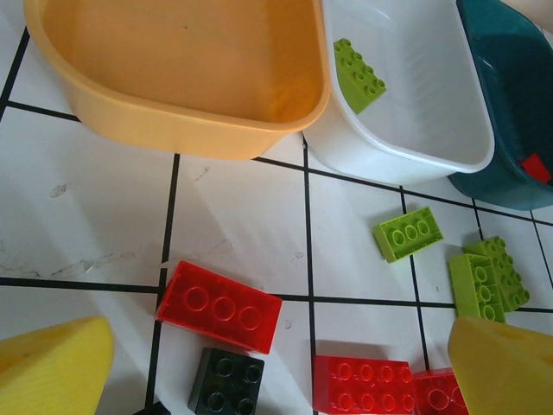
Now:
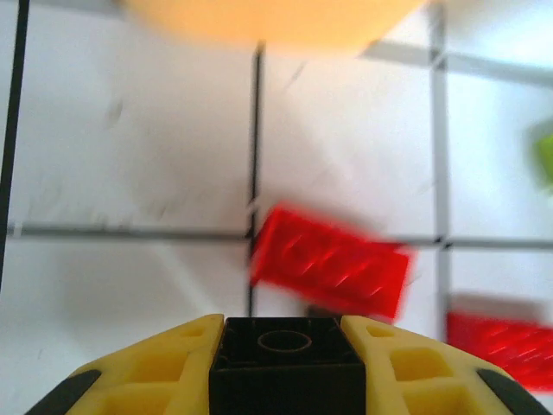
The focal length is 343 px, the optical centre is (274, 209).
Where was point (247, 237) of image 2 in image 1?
[158, 289]
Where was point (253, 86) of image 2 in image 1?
[169, 181]
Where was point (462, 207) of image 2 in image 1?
[325, 272]
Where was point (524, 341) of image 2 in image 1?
[369, 369]
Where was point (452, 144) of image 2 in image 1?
[315, 228]
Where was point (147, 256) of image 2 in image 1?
[70, 305]
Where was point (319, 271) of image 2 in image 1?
[211, 313]
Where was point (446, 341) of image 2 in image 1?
[317, 378]
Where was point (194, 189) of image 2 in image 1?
[117, 253]
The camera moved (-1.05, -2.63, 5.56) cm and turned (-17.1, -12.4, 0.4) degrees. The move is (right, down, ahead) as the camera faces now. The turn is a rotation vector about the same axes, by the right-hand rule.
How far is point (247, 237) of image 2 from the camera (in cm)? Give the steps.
In image 1: (158, 289)
Lens distortion: small
Without the rotation = (158, 289) rotated by (17.1, 12.4, -0.4) degrees = (239, 184)
Shift in y = 184 - 237 = -53 px
Pixels from centre = 184 - 209 = -25 px
Depth = (focal length * move down - pixels from centre * move ahead) / shift = (343 * (-2.63) - (-25) * 5.56) / (-53) = (-902.09 - (-139)) / (-53) = -763.09 / (-53) = 14.4 cm
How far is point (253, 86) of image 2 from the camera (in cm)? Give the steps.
In image 1: (169, 181)
Lens distortion: small
Without the rotation = (169, 181) rotated by (17.1, 12.4, -0.4) degrees = (242, 76)
Shift in x = 242 - 253 = -11 px
Pixels from centre = 242 - 274 = -32 px
Depth = (focal length * move right - pixels from centre * move ahead) / shift = (343 * (-1.05) - (-32) * 5.56) / (-11) = (-360.15 - (-177.92)) / (-11) = -182.23 / (-11) = 16.6 cm
